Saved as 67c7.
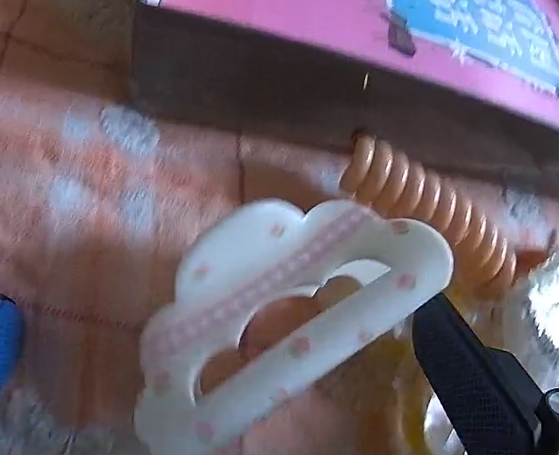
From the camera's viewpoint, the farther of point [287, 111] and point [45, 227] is point [287, 111].
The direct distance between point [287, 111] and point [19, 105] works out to 8 cm.
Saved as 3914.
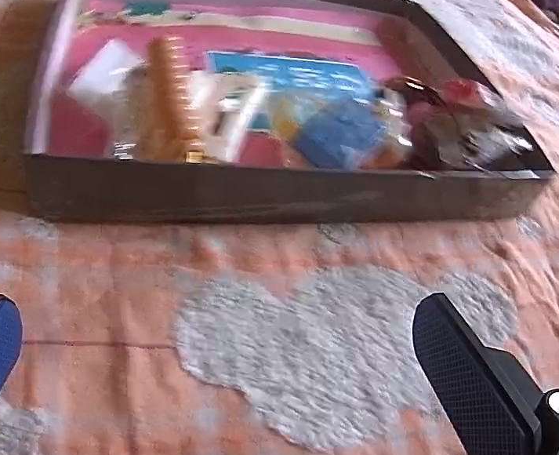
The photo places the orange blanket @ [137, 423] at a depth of 16 cm.
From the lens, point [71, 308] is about 18 cm away.
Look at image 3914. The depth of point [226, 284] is 21 cm.
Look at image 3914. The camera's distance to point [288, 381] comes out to 19 cm.
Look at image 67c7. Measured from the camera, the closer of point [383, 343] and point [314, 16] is point [383, 343].
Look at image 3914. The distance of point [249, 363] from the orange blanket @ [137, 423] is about 5 cm.
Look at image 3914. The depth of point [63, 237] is 19 cm.
